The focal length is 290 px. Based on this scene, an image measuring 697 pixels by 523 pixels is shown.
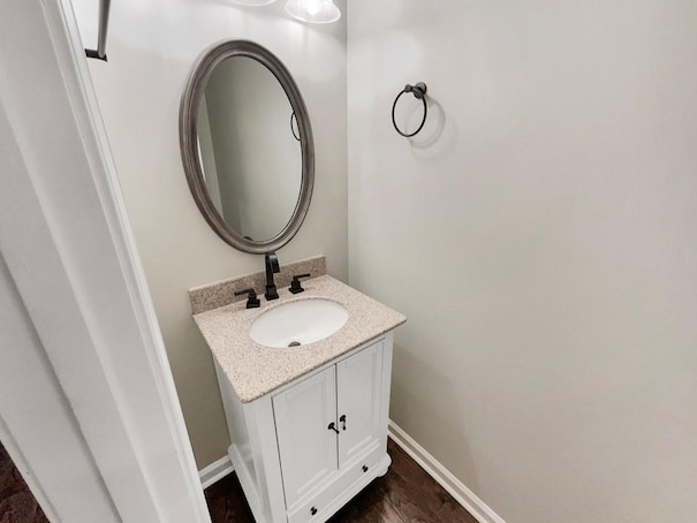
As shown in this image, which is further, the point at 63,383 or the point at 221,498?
the point at 221,498

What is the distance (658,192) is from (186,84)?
1.30 meters

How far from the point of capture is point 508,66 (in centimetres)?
82

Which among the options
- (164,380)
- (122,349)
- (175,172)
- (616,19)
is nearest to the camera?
(122,349)

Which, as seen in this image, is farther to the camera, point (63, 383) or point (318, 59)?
point (318, 59)

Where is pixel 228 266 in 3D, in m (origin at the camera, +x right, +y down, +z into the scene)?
(-0.48, 0.02, 1.16)

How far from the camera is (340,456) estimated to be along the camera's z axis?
1097 mm

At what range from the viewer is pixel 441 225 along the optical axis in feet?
3.55

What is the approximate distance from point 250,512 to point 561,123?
1.77 metres

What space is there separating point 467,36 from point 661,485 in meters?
1.31

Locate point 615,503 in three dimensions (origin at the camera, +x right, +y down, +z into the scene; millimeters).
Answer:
(757, 689, 841)

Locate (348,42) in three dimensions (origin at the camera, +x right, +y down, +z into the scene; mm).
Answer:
(-2, -929, 1251)

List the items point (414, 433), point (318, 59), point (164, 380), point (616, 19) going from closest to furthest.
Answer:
1. point (164, 380)
2. point (616, 19)
3. point (318, 59)
4. point (414, 433)

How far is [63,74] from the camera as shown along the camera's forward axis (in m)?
0.21

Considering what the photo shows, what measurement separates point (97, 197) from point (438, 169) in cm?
99

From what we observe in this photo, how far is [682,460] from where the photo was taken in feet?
2.33

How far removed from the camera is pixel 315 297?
48.6 inches

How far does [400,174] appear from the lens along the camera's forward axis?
1.18 metres

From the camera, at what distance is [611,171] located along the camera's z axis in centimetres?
70

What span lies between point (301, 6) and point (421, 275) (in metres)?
1.08

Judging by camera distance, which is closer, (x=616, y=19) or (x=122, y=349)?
(x=122, y=349)

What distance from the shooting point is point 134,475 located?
0.30m

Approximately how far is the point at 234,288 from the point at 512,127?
1104 mm
